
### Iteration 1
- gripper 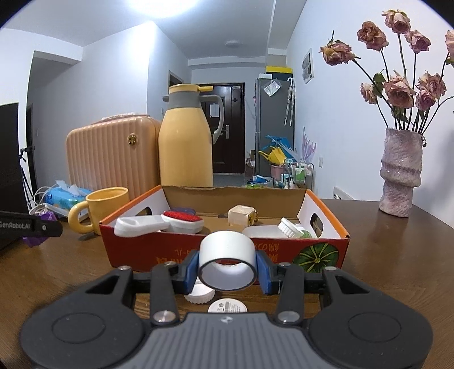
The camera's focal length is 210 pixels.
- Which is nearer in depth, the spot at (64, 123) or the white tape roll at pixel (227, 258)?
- the white tape roll at pixel (227, 258)
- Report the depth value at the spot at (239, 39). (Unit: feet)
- around 9.5ft
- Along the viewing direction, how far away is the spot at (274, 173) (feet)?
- around 8.9ft
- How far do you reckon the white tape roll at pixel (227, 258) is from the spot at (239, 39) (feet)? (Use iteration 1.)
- around 13.3ft

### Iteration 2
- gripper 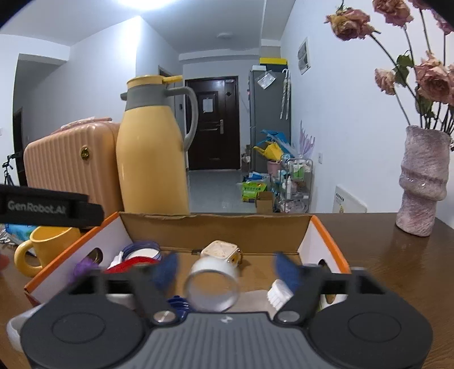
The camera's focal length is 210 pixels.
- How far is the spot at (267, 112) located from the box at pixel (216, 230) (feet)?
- around 8.9ft
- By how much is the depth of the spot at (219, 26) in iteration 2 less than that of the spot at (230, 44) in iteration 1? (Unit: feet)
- 2.0ft
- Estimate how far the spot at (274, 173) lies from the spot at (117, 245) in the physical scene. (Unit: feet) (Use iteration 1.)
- around 8.6ft
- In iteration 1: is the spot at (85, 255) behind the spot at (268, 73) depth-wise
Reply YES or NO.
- NO
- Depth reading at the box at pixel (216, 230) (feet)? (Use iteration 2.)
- around 1.1ft
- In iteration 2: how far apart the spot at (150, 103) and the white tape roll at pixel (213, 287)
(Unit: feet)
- around 1.1ft
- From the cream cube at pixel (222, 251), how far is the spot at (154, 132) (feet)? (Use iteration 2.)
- around 0.8ft
